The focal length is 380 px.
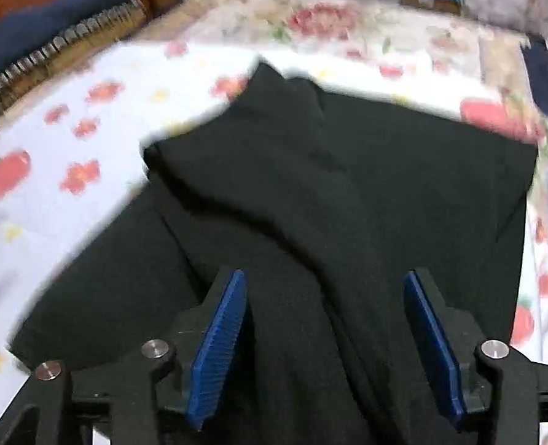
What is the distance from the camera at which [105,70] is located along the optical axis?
1.537 ft

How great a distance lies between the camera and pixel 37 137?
0.38 metres

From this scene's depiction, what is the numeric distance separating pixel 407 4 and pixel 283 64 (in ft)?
4.77

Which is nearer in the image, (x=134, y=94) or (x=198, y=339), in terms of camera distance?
(x=198, y=339)

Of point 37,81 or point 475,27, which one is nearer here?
point 37,81

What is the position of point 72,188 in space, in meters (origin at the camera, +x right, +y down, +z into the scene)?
(-0.186, -0.026, 0.319)

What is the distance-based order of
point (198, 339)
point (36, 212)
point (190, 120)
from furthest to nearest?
1. point (190, 120)
2. point (36, 212)
3. point (198, 339)

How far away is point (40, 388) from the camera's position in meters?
0.07

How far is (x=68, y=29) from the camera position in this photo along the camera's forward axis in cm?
44.1

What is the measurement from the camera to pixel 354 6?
3.974 ft

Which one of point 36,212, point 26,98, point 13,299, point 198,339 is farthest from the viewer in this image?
point 26,98

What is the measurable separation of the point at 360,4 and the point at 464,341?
1.44m

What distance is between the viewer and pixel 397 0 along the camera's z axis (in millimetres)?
1671

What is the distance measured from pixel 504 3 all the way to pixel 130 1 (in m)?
1.78

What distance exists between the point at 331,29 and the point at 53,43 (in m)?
0.89

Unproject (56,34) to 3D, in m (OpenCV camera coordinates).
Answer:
(-0.315, -0.247, 0.429)

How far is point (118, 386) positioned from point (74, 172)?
1.042ft

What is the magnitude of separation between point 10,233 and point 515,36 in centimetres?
150.0

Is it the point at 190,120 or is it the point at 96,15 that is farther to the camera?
the point at 96,15

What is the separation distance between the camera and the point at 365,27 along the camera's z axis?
3.554 feet

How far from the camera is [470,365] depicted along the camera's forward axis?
7.1 centimetres

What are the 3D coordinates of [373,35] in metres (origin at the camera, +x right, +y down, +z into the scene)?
(0.291, -0.562, 1.038)

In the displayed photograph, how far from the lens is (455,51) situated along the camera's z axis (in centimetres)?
95.7
